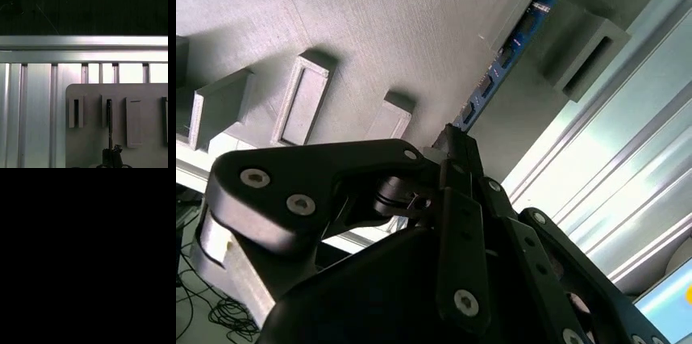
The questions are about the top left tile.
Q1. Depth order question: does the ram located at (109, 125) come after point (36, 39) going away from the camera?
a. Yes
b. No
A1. b

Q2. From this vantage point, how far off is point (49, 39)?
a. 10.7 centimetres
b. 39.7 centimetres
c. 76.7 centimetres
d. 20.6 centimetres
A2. d

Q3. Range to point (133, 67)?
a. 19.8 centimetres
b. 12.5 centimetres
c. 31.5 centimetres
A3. a

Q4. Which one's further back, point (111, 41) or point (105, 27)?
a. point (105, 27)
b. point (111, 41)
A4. a

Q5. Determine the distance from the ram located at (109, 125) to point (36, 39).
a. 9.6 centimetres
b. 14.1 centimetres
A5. b

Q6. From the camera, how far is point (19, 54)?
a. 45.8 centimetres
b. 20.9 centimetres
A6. b

